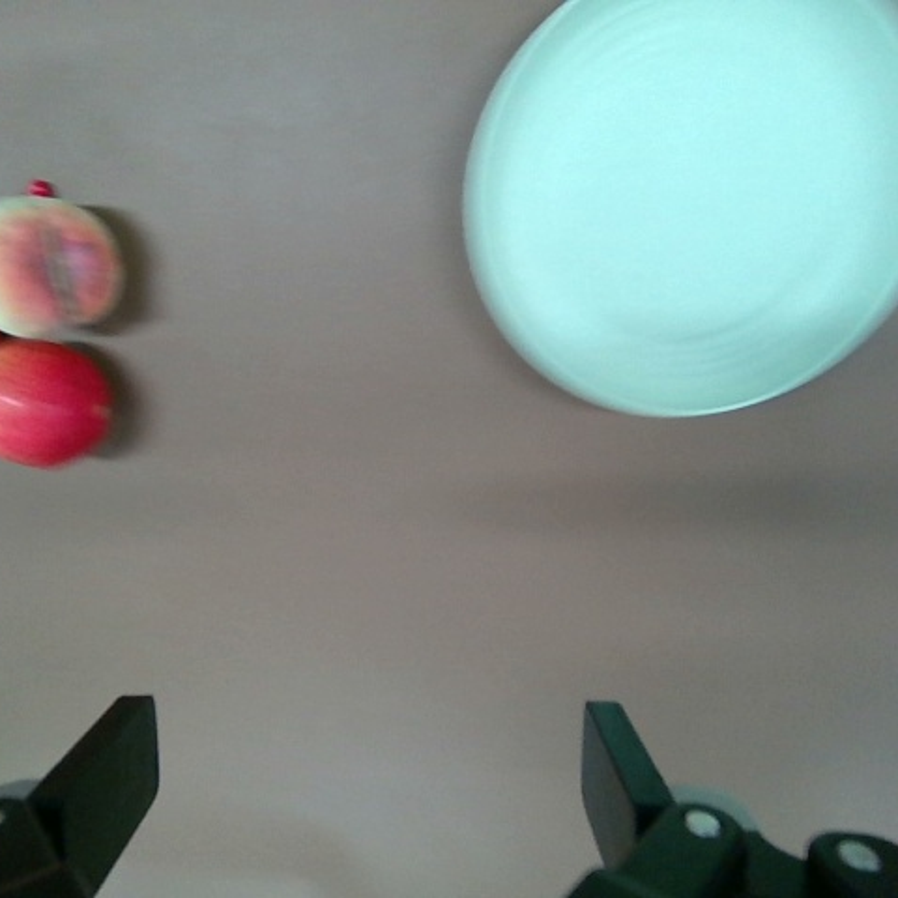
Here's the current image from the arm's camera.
The estimated depth of the mint green plate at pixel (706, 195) from the camera is 14.9 in.
To line the gripper up with the mint green plate, it should move 6.3 in right and 6.6 in up.
